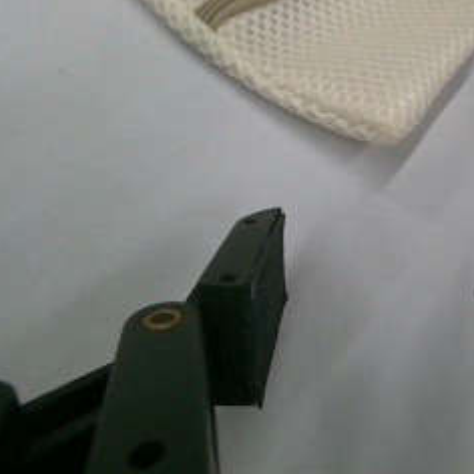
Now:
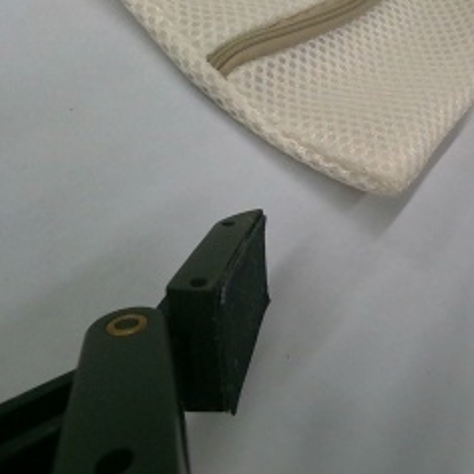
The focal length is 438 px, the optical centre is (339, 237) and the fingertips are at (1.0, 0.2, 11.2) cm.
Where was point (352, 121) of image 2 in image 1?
[348, 69]
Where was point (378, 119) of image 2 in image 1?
[376, 65]
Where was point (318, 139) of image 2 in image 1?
[313, 89]
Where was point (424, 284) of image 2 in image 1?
[431, 236]
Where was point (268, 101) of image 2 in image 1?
[260, 53]
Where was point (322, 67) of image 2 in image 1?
[316, 16]
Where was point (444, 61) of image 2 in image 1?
[446, 4]
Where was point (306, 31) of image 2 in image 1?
out of view
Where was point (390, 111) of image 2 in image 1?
[388, 57]
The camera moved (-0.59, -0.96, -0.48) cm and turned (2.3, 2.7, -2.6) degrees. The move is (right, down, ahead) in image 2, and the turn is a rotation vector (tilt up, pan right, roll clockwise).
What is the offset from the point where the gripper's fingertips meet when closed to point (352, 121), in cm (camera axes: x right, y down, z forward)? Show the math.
In image 1: (348, 69)
Lens distortion: small
Corrected for the turn = (348, 69) rotated by (-2.3, -2.7, 2.6) degrees = (334, 89)
Parallax in y = 89 - 121 = -32 px
Pixels from centre = 89 - 237 = -148 px
Depth = (focal length × move down - pixels from centre × move ahead) / parallax = (438 × (-0.96) - (-148) × (-0.48)) / (-32) = (-420.48 - 71.04) / (-32) = -491.52 / (-32) = 15.4 cm
Right of the camera = (x - centre x) × depth / focal length = (352 - 339) × 15.4 / 438 = 0.5 cm
Down from the camera = (y - centre y) × depth / focal length = (121 - 237) × 15.4 / 438 = -4.1 cm
From the fingertips = (right, down, depth) - fingertips = (0.5, -4.1, 15.4) - (1.0, 0.2, 11.2) = (-0.5, -4.3, 4.2) cm
Between the fingers? no
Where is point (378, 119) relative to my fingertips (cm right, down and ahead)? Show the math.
In image 1: (376, 65)
Lens distortion: small
Corrected for the turn = (376, 65) rotated by (-2.3, -2.7, 2.6) degrees = (362, 87)
Parallax in y = 87 - 119 = -32 px
Pixels from centre = 87 - 237 = -150 px
Depth = (focal length × move down - pixels from centre × move ahead) / parallax = (438 × (-0.96) - (-150) × (-0.48)) / (-32) = (-420.48 - 72) / (-32) = -492.48 / (-32) = 15.4 cm
Right of the camera = (x - centre x) × depth / focal length = (378 - 339) × 15.4 / 438 = 1.4 cm
Down from the camera = (y - centre y) × depth / focal length = (119 - 237) × 15.4 / 438 = -4.1 cm
From the fingertips = (right, down, depth) - fingertips = (1.4, -4.1, 15.4) - (1.0, 0.2, 11.2) = (0.4, -4.3, 4.2) cm
Between the fingers? no
